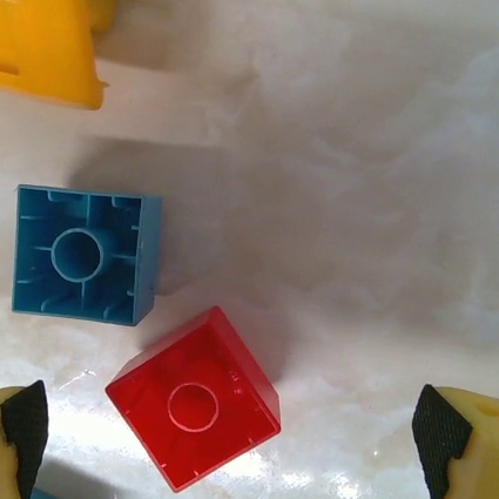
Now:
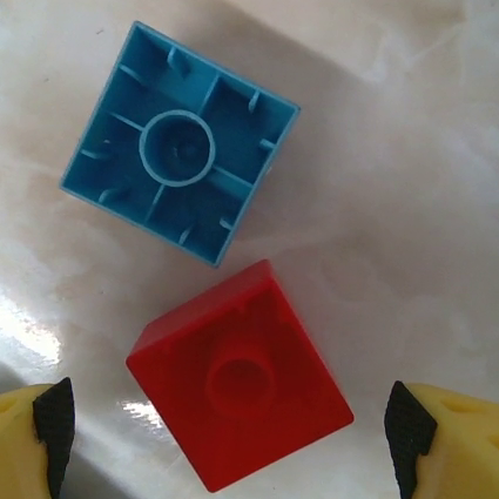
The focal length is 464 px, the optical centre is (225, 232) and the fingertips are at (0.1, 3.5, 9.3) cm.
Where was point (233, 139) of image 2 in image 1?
[124, 228]
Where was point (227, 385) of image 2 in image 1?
[183, 408]
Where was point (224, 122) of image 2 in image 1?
[119, 217]
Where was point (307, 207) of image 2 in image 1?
[206, 251]
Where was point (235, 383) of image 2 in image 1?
[188, 404]
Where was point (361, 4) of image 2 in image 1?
[181, 96]
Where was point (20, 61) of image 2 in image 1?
out of view
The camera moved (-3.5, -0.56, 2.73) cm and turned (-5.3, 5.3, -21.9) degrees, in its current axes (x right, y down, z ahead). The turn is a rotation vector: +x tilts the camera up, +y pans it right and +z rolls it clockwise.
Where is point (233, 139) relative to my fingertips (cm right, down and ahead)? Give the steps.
Match in image 1: (124, 228)
Lens distortion: small
Corrected for the turn = (124, 228) rotated by (5.3, -5.3, 21.9) degrees = (95, 138)
Disparity in x = 95 - 233 = -138 px
Pixels from centre = 95 - 225 = -130 px
Depth = (focal length * move right - pixels from centre * move ahead) / disparity = (464 * (-3.5) - (-130) * 2.73) / (-138) = (-1624 - (-354.9)) / (-138) = -1269.1 / (-138) = 9.2 cm
Right of the camera = (x - centre x) * depth / focal length = (233 - 225) * 9.2 / 464 = 0.2 cm
Down from the camera = (y - centre y) * depth / focal length = (139 - 232) * 9.2 / 464 = -1.8 cm
From the fingertips = (right, down, depth) - fingertips = (0.2, -1.8, 9.2) - (0.1, 3.5, 9.3) = (0.1, -5.3, -0.1) cm
Would closing now pinch that exact spot? no
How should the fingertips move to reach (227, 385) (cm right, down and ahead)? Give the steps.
Match in image 1: (183, 408)
Lens distortion: small
Corrected for the turn = (183, 408) rotated by (5.3, -5.3, 21.9) degrees = (88, 328)
Disparity in x = 88 - 227 = -139 px
Pixels from centre = 88 - 225 = -137 px
Depth = (focal length * move right - pixels from centre * move ahead) / disparity = (464 * (-3.5) - (-137) * 2.73) / (-139) = (-1624 - (-374.01)) / (-139) = -1249.99 / (-139) = 9.0 cm
Right of the camera = (x - centre x) * depth / focal length = (227 - 225) * 9.0 / 464 = 0.0 cm
Down from the camera = (y - centre y) * depth / focal length = (385 - 232) * 9.0 / 464 = 3.0 cm
From the fingertips = (right, down, depth) - fingertips = (0.0, 3.0, 9.0) - (0.1, 3.5, 9.3) = (-0.1, -0.5, -0.3) cm
Would closing now pinch that exact spot? yes
